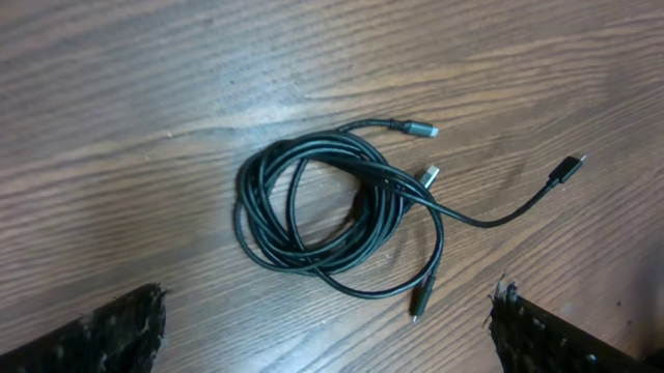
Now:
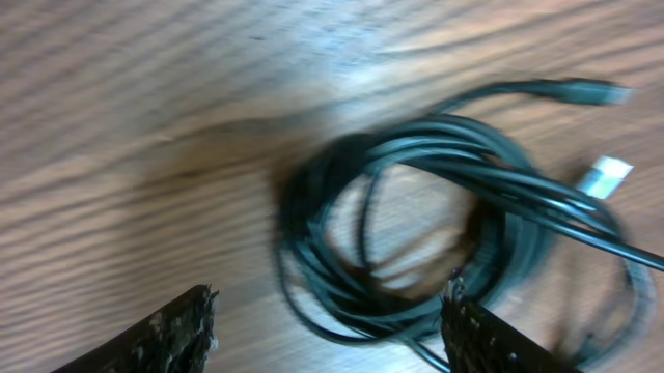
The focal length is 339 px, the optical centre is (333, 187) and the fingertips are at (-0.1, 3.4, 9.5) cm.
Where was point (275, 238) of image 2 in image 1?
[234, 204]
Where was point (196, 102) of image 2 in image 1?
[191, 114]
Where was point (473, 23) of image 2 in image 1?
[354, 86]
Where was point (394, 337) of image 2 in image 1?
[311, 268]
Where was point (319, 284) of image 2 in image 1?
[263, 229]
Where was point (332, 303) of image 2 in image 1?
[271, 244]
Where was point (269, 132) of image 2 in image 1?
[235, 136]
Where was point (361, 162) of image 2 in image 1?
[289, 154]
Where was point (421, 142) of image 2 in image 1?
[324, 146]
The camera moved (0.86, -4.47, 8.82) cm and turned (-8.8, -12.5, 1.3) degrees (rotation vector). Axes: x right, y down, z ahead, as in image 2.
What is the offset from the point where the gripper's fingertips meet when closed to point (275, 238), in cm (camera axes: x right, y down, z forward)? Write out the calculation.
In image 1: (234, 204)
Lens distortion: small
Without the rotation = (234, 204) rotated by (8.8, 12.5, -1.3) degrees = (310, 153)
Parallax in y = 153 - 238 = -85 px
Pixels from centre = 153 - 187 = -34 px
Depth = (focal length * move down - pixels from centre * move ahead) / parallax = (339 * (-4.47) - (-34) * 8.82) / (-85) = (-1515.33 - (-299.88)) / (-85) = -1215.45 / (-85) = 14.3 cm
Right of the camera = (x - centre x) * depth / focal length = (275 - 333) * 14.3 / 339 = -2.4 cm
Down from the camera = (y - centre y) * depth / focal length = (238 - 187) * 14.3 / 339 = 2.2 cm
From the fingertips = (right, down, depth) - fingertips = (-2.4, 2.2, 14.3) - (-0.1, 3.4, 9.5) = (-2.3, -1.2, 4.8) cm
Would the fingertips close on that exact spot? no
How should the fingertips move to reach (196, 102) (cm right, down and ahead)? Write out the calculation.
In image 1: (191, 114)
Lens distortion: small
Without the rotation = (191, 114) rotated by (8.8, 12.5, -1.3) degrees = (266, 66)
Parallax in x = 266 - 196 = 70 px
Pixels from centre = 266 - 333 = -67 px
Depth = (focal length * move right - pixels from centre * move ahead) / parallax = (339 * 0.86 - (-67) * 8.82) / 70 = (291.54 - (-590.94)) / 70 = 882.48 / 70 = 12.6 cm
Right of the camera = (x - centre x) * depth / focal length = (196 - 333) * 12.6 / 339 = -5.1 cm
Down from the camera = (y - centre y) * depth / focal length = (102 - 187) * 12.6 / 339 = -3.2 cm
From the fingertips = (right, down, depth) - fingertips = (-5.1, -3.2, 12.6) - (-0.1, 3.4, 9.5) = (-5.0, -6.6, 3.1) cm
Would the fingertips close on that exact spot? no
